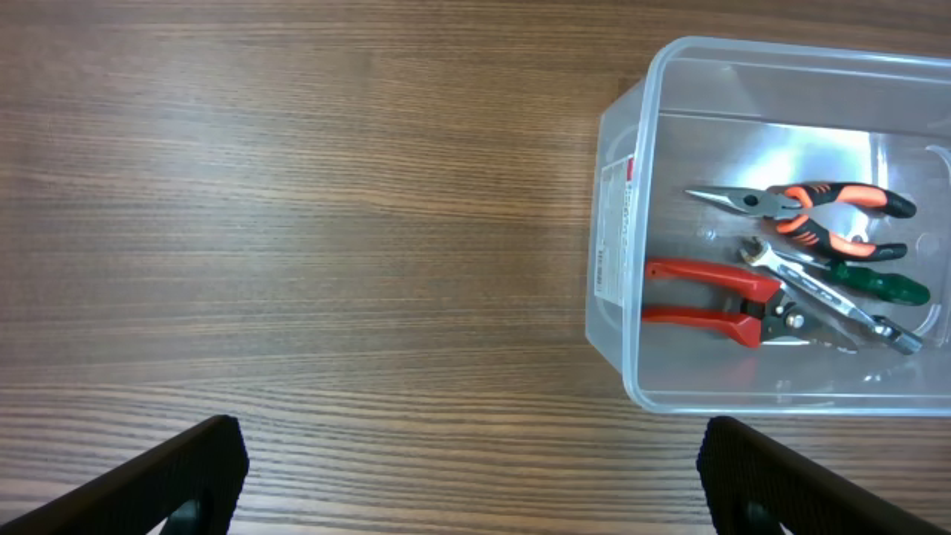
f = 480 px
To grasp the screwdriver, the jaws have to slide right.
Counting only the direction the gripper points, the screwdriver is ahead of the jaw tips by 9.1 in.
